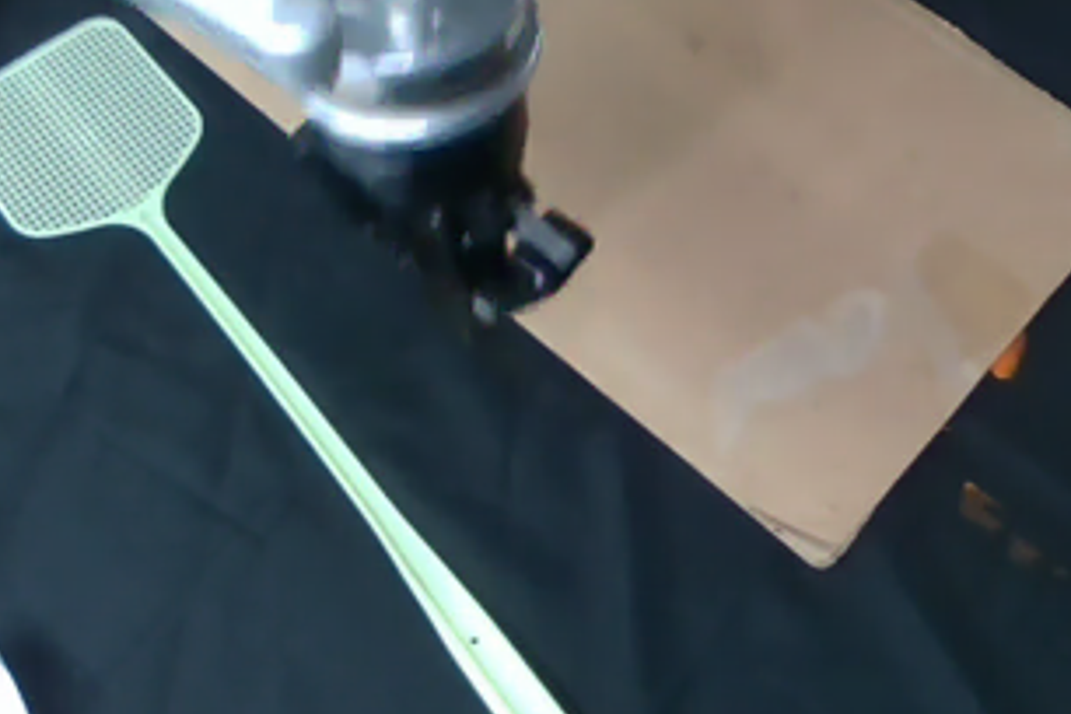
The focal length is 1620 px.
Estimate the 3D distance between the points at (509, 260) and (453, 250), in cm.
3.1
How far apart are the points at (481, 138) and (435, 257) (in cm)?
13.5
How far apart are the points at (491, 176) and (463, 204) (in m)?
0.031
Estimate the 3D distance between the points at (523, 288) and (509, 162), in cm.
6.1
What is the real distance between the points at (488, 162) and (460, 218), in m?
0.046
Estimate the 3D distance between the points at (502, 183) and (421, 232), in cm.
9.1
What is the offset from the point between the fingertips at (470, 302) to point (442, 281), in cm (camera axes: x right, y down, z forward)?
-1.2, -0.9, -0.2
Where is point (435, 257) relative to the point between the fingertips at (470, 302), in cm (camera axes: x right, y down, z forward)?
-1.2, -2.0, -1.7
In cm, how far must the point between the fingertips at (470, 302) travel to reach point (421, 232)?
4.9
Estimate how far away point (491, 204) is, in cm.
58.0
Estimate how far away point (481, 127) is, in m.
0.545
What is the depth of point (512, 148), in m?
0.569
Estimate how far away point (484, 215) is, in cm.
59.0
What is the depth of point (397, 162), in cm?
54.8
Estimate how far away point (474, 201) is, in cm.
58.7
